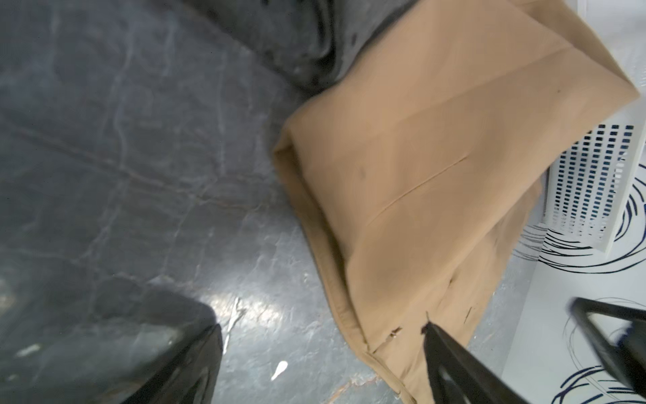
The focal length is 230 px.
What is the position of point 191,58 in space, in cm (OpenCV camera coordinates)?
(-4.3, -4.5, 7.4)

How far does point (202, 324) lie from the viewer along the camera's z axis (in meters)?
0.094

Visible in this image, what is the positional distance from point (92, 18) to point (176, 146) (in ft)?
0.115

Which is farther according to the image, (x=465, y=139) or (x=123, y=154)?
(x=465, y=139)

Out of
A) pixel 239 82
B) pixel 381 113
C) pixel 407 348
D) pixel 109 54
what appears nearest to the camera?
pixel 109 54

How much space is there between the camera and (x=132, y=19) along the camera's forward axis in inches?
2.55

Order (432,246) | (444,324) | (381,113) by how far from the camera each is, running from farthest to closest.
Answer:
(444,324) → (432,246) → (381,113)

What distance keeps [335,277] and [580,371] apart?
0.750 metres

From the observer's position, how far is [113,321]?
7.6 cm

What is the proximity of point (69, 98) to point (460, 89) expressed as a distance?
172mm

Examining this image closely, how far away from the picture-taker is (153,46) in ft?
0.225

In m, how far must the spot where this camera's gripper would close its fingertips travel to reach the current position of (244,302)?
0.037

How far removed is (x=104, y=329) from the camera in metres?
0.075

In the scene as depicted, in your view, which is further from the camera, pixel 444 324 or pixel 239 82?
pixel 444 324

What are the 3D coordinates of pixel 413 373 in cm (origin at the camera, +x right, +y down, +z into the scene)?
(8.8, 15.3, 21.6)

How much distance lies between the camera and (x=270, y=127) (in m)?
0.095

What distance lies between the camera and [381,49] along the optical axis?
0.102 metres

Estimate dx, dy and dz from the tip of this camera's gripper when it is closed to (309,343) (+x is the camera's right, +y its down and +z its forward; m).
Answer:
(-0.007, 0.028, 0.040)

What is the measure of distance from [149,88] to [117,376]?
9.3 cm

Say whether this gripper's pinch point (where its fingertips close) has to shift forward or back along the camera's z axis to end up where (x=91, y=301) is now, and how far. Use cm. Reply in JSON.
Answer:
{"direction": "back", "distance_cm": 2.4}

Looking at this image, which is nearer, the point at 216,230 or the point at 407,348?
the point at 216,230

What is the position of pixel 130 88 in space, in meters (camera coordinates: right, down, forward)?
(-0.057, -0.032, 0.067)

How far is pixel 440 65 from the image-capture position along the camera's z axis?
124mm

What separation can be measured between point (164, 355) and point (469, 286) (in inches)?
11.74

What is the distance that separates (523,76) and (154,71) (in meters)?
0.200

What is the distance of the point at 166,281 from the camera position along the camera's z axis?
0.083 metres

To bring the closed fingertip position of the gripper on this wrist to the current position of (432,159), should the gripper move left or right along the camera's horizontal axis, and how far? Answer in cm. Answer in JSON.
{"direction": "right", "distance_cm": 6.6}
